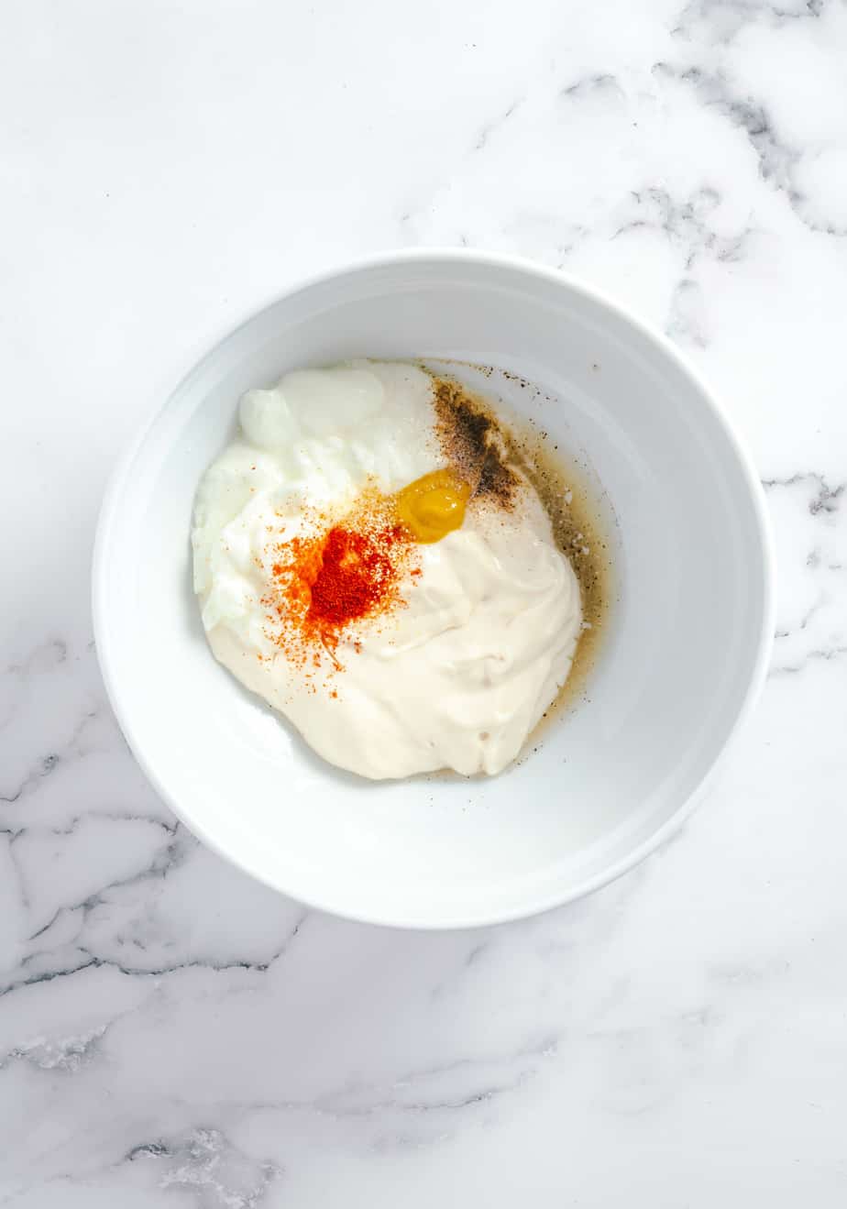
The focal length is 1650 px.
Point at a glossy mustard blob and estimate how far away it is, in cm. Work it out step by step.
Location: (433, 506)
Edges: (407, 529), (462, 478)
Apparent size = sqrt((462 - 407)^2 + (529 - 478)^2) = 75 px
Physical size ≈ 2.1 cm
Distance from the camera = focal length * physical size / apparent size = 1650 * 2.1 / 75 = 46.2 cm
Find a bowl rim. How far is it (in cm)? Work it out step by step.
Location: (667, 353)
Edges: (92, 599), (774, 561)
Apparent size = sqrt((774 - 92)^2 + (599 - 561)^2) = 683 px
Physical size ≈ 17.4 cm
Distance from the camera = focal length * physical size / apparent size = 1650 * 17.4 / 683 = 42.0 cm
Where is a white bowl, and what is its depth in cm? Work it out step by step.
Location: (630, 686)
Edges: (209, 841), (698, 382)
Apparent size = sqrt((698 - 209)^2 + (841 - 382)^2) = 671 px
Physical size ≈ 18.1 cm
Distance from the camera = focal length * physical size / apparent size = 1650 * 18.1 / 671 = 44.5 cm
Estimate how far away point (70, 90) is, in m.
0.475
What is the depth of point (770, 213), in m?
0.489
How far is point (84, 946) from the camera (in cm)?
49.6
